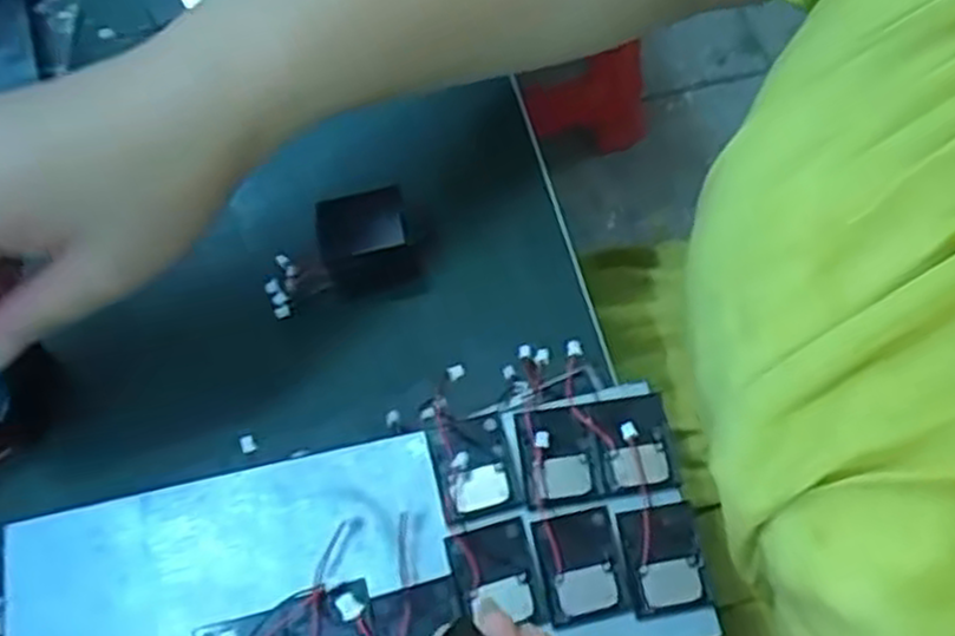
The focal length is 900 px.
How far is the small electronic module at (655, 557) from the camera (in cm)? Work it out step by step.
Endpoints: (650, 505), (673, 611)
Actual span ≈ 3.3 cm
Span in pixels = √((673 − 650)² + (611 − 505)²) = 108 px
Distance from the camera = focal length × actual span / span in pixels = 900 × 3.3 / 108 = 27.5 cm
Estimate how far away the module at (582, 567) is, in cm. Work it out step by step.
Endpoints: (568, 512), (592, 618)
Actual span ≈ 3.3 cm
Span in pixels = √((592 − 568)² + (618 − 512)²) = 109 px
Distance from the camera = focal length × actual span / span in pixels = 900 × 3.3 / 109 = 27.2 cm
